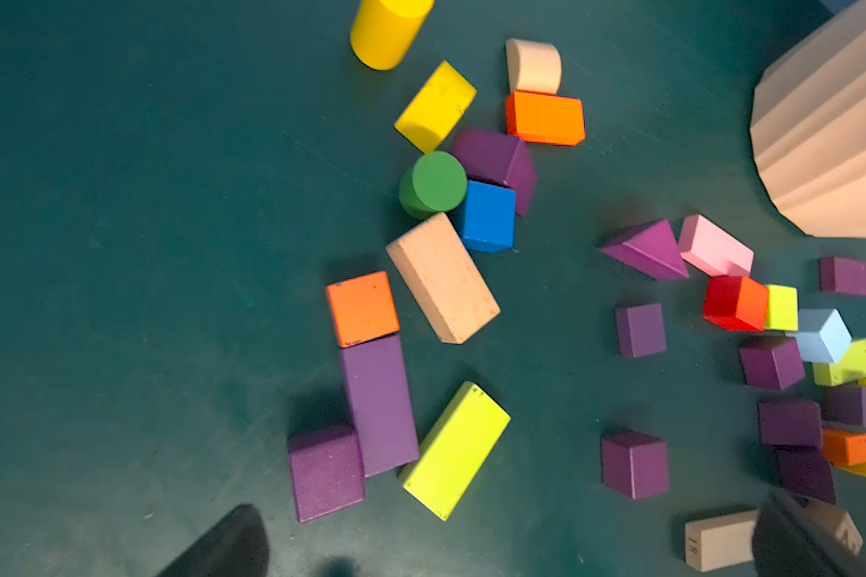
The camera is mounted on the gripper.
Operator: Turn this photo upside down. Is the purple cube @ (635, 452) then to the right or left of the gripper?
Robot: left
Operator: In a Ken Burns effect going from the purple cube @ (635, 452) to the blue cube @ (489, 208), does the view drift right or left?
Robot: left
